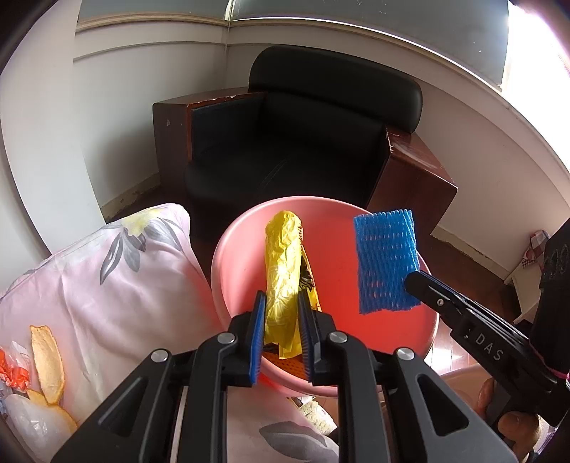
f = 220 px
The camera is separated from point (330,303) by 0.34 m.
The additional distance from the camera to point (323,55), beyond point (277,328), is 0.61 m.
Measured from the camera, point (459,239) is 1.08 m away.
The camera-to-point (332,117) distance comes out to 0.79 m.
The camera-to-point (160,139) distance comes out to 0.61 m.
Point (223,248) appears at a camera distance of 0.18 m.
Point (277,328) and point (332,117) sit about 0.90 m from each other.
